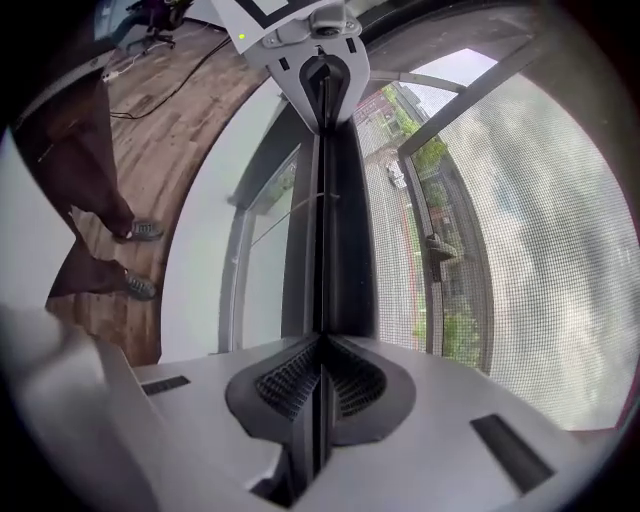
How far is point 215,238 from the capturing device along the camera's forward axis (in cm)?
78.9

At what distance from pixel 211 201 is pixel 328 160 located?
974 millimetres

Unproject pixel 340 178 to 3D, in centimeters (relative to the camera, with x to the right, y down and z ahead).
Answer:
(1.8, -8.1, 13.9)

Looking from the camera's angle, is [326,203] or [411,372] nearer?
[411,372]

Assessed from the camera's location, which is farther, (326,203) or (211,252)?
(211,252)

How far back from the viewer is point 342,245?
12.6cm

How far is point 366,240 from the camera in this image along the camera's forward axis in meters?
0.117

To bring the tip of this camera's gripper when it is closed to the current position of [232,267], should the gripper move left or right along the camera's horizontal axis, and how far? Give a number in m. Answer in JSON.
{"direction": "left", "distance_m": 0.542}

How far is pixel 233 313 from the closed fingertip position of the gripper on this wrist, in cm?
90.7

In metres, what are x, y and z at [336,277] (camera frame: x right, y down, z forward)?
(0.011, 0.014, 0.121)

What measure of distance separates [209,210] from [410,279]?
1064 mm

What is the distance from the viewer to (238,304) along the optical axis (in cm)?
78.9

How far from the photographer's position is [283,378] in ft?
0.207

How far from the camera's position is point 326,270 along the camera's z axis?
12.3 centimetres

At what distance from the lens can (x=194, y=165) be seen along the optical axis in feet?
2.375

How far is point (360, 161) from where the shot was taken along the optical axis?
5.13 inches

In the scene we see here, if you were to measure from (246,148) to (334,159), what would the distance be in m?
1.260

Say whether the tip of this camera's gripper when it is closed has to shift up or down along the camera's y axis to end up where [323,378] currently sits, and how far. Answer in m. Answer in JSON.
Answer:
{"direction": "down", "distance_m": 0.036}

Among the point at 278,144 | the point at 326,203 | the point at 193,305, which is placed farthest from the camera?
the point at 193,305

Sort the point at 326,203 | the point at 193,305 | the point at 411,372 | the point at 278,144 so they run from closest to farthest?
the point at 411,372, the point at 326,203, the point at 278,144, the point at 193,305

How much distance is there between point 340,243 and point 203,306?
929mm

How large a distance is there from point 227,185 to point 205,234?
362 millimetres

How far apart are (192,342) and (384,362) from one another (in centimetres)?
98.3

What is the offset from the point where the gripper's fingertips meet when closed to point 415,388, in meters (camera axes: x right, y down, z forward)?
(0.041, -0.006, -0.067)

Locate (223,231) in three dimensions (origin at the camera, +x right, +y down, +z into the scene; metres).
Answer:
(-0.608, -0.174, 0.822)

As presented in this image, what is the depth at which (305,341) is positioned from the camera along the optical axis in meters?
0.090
